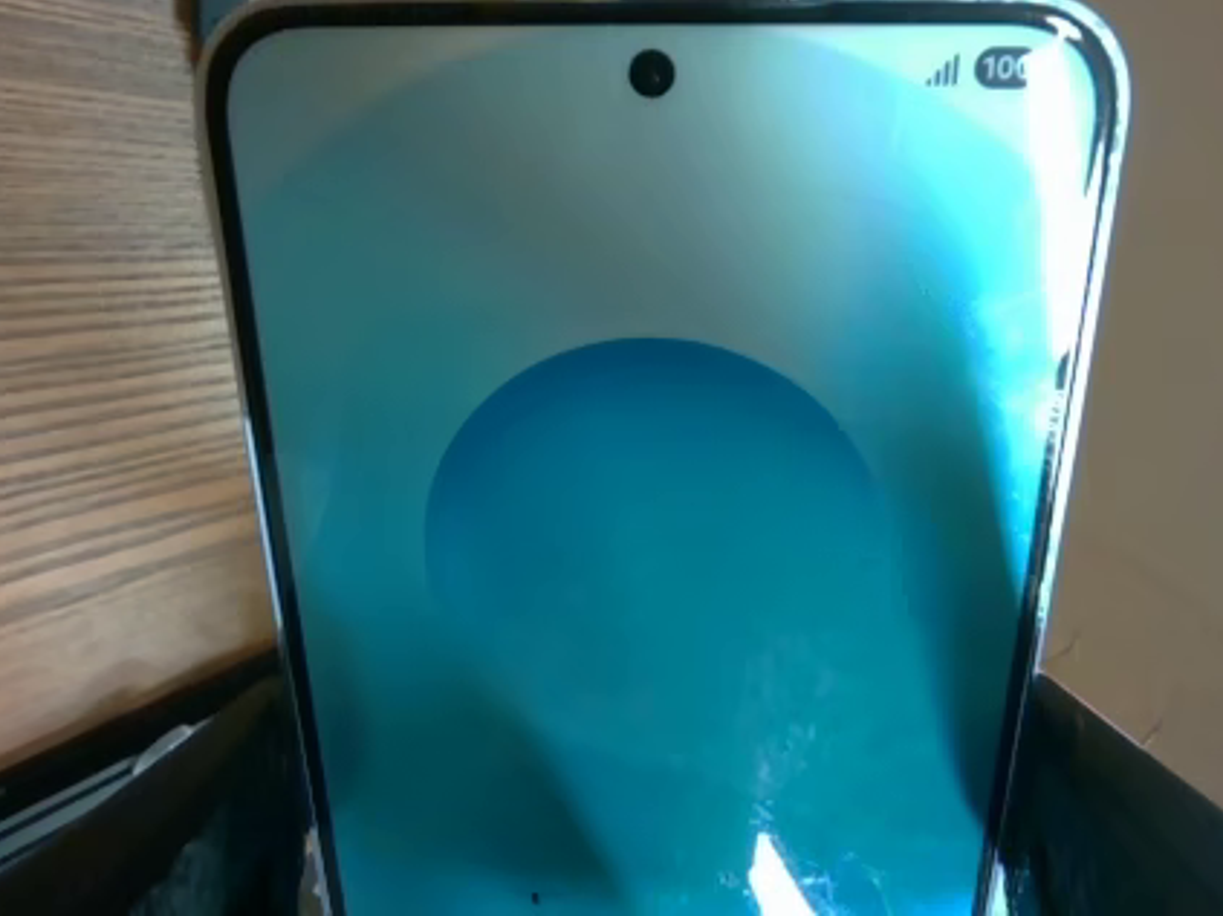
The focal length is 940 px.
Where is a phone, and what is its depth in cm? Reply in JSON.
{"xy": [663, 241], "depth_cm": 7.1}
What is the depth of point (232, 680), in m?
0.419
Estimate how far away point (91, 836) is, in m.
0.063
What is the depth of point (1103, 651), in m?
0.848
